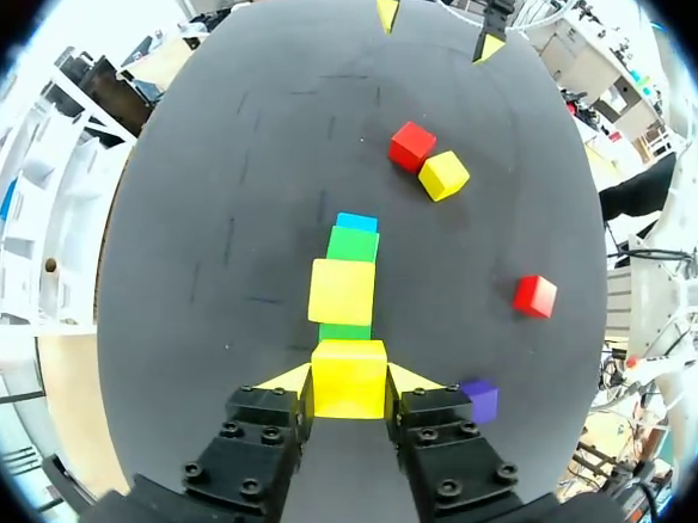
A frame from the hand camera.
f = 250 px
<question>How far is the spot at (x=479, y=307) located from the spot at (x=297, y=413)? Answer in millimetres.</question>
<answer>About 188 millimetres apart.</answer>
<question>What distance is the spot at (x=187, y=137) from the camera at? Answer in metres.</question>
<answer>Looks like 0.239 metres.</answer>
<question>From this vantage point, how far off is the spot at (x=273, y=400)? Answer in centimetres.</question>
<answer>I'd estimate 7.5 centimetres.</answer>
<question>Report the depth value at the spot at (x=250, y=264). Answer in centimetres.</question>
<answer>I'd say 21.2 centimetres.</answer>
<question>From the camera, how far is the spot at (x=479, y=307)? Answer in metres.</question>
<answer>0.203 metres.</answer>
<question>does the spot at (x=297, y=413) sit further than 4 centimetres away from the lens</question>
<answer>yes</answer>
